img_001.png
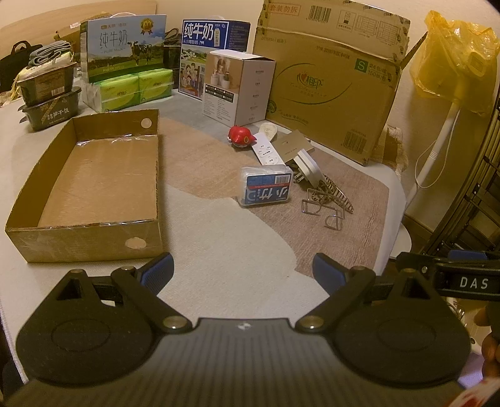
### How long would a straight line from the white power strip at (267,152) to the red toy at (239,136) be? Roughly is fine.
Just about 0.07 metres.

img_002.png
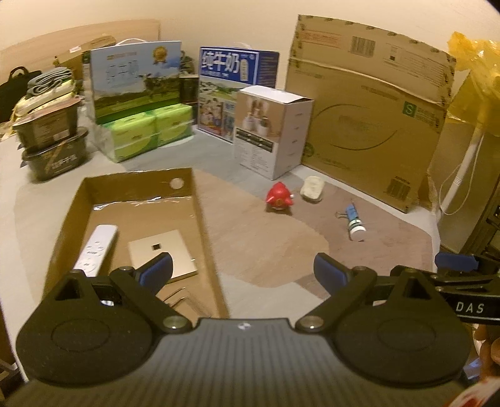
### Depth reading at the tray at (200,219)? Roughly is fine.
0.36 metres, roughly.

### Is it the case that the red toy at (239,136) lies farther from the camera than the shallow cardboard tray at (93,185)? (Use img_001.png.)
yes

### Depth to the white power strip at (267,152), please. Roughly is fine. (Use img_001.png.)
Estimated at 0.46 metres.

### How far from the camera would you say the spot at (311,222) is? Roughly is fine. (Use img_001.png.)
Depth: 0.36 metres.

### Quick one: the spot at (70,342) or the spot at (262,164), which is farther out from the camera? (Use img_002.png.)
The spot at (262,164).

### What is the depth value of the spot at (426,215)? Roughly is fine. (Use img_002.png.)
Its depth is about 0.47 metres.

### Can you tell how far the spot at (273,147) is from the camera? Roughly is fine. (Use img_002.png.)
About 0.49 metres.

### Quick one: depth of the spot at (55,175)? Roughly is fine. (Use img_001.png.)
That's 0.32 metres.

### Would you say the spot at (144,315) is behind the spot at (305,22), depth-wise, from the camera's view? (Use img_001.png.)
no

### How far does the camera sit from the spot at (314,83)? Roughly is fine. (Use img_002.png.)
Around 0.49 metres.

